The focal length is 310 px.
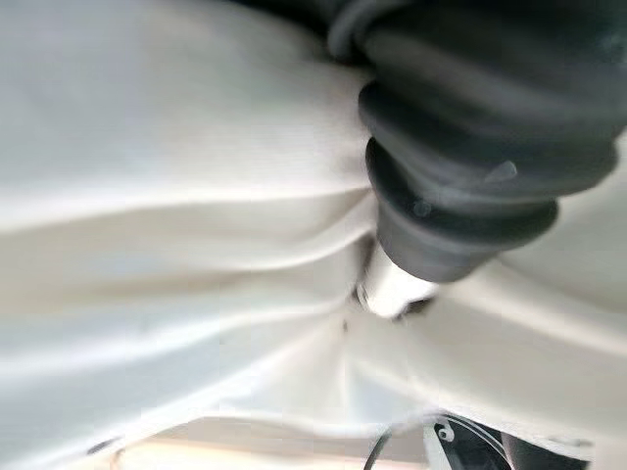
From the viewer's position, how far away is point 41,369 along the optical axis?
7.2cm

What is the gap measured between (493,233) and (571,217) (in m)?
0.04

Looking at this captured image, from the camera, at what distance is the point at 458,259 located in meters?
0.07

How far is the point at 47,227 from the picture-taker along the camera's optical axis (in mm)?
63

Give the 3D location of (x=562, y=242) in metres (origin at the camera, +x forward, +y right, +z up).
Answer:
(0.083, 0.064, 0.003)

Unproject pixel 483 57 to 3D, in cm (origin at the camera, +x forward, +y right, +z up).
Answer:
(4.3, 2.2, 2.7)

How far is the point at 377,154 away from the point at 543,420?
0.299ft

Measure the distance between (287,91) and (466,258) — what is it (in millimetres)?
51

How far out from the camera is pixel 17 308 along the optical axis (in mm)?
66

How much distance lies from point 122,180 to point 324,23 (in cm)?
4.9

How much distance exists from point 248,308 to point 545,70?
74 millimetres

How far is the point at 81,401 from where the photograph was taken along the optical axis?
79 mm

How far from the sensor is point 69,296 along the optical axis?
70mm

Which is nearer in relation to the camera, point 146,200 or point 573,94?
point 573,94

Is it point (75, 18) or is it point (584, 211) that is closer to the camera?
point (75, 18)

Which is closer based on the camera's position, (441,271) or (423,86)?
(423,86)

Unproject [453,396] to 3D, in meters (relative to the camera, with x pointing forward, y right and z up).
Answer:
(0.097, 0.040, -0.044)

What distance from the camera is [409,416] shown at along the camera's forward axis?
0.11 metres

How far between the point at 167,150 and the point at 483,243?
66 mm

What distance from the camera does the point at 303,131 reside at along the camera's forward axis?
0.06m

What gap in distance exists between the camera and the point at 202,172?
0.06 meters
